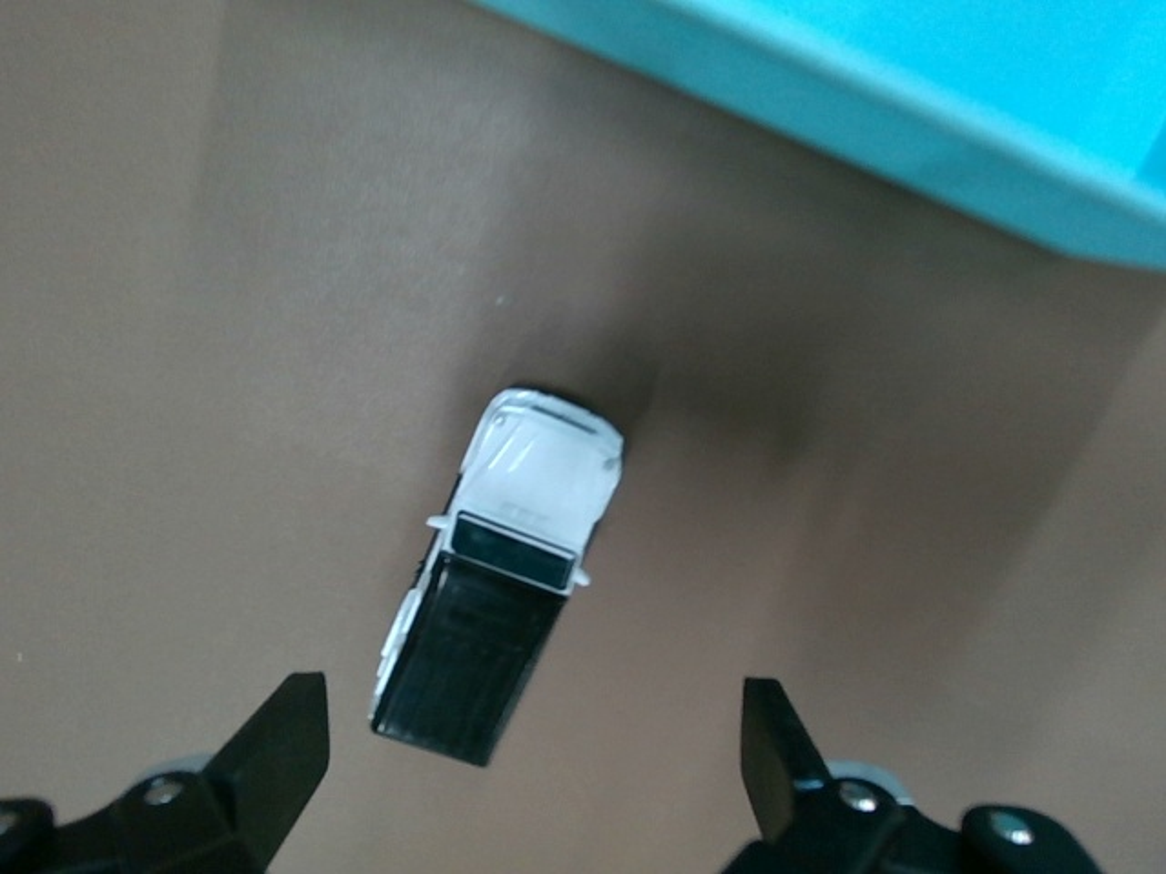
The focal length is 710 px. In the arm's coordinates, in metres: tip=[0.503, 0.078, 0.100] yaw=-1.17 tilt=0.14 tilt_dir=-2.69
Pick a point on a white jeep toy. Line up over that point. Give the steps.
White jeep toy: at (520, 548)
Where the gripper would land: (549, 588)
Error right in the picture ≈ -0.010 m
Error up in the picture ≈ 0.011 m
Picture right, in the arm's axes = (cos(yaw), sin(yaw)) = (cos(-1.17), sin(-1.17)) = (0.390, -0.921)
Picture up, in the arm's axes = (-sin(yaw), cos(yaw)) = (0.921, 0.390)
Move = error right × picture right + error up × picture up = -0.010 × (0.390, -0.921) + 0.011 × (0.921, 0.390) = (0.006, 0.014) m
Target = tip + move = (0.503, 0.078) + (0.006, 0.014) = (0.509, 0.092) m
Length of the move = √(0.006² + 0.014²) = 0.015 m
Lined up before the move (within 0.02 m)? 0.015 < 0.02, so yes
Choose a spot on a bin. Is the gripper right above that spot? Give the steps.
Bin: at (875, 93)
Where the gripper would land: (549, 588)
Error right in the picture ≈ 0.068 m
Error up in the picture ≈ 0.130 m
Picture right, in the arm's axes = (cos(yaw), sin(yaw)) = (cos(-1.17), sin(-1.17)) = (0.390, -0.921)
Picture up, in the arm's axes = (-sin(yaw), cos(yaw)) = (0.921, 0.390)
Move = error right × picture right + error up × picture up = 0.068 × (0.390, -0.921) + 0.130 × (0.921, 0.390) = (0.146, -0.012) m
Target = tip + move = (0.503, 0.078) + (0.146, -0.012) = (0.649, 0.066) m
Length of the move = √(0.146² + (-0.012)²) = 0.146 m
Lined up (within 0.02 m)? 0.146 ≥ 0.02, so no
